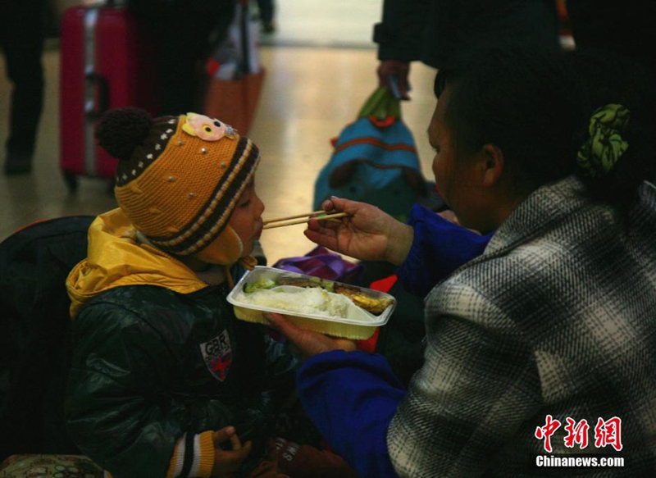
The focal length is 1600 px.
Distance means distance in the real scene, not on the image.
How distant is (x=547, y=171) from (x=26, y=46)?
5.91 metres

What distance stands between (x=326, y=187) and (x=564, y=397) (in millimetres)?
4170

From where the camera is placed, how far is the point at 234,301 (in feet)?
10.7

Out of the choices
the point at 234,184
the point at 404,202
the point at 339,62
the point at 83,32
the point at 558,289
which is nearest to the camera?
the point at 558,289

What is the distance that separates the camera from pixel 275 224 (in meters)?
3.64

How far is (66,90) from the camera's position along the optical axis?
7629 millimetres

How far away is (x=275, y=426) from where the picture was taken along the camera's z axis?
3986 mm

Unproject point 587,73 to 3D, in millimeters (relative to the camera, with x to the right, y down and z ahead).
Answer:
(454, -290, 2803)

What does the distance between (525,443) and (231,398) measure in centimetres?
119

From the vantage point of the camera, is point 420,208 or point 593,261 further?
point 420,208

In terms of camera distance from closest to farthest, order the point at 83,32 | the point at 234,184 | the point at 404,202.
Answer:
1. the point at 234,184
2. the point at 404,202
3. the point at 83,32

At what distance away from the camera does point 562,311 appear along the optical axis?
2.36 m

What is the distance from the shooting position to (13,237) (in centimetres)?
361

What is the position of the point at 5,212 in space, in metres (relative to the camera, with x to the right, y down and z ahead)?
(-1.51, -0.12, 7.48)

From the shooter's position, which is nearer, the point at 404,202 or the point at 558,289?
the point at 558,289

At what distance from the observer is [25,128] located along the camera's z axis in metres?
8.45

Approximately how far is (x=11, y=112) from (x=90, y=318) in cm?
545

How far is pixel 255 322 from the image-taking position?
3469 millimetres

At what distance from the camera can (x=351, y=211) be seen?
3.57 meters

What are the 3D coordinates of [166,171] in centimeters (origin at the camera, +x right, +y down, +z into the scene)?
(-33, -14, 324)

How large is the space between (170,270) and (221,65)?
4.82 metres

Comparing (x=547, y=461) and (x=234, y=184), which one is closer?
(x=547, y=461)

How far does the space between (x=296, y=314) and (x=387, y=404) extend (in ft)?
1.36
